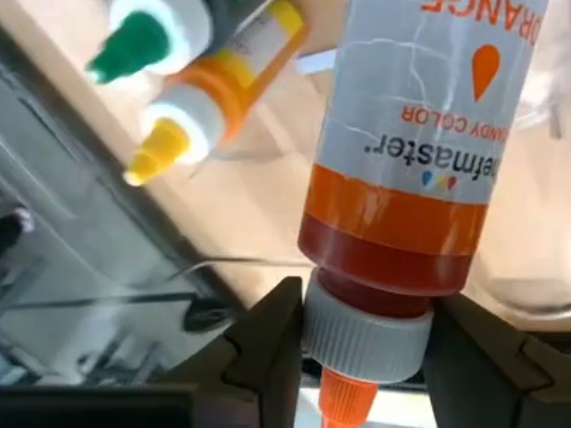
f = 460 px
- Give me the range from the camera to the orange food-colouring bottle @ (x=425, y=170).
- 75 mm
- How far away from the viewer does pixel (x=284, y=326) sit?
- 78 mm
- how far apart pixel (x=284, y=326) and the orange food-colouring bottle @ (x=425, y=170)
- 35 mm
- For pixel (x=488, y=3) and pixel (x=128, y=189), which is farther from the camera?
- pixel (x=128, y=189)
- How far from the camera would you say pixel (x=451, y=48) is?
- 72 mm
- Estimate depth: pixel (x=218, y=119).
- 167 mm
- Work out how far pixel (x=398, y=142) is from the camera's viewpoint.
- 75 mm
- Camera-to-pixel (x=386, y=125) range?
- 75 mm
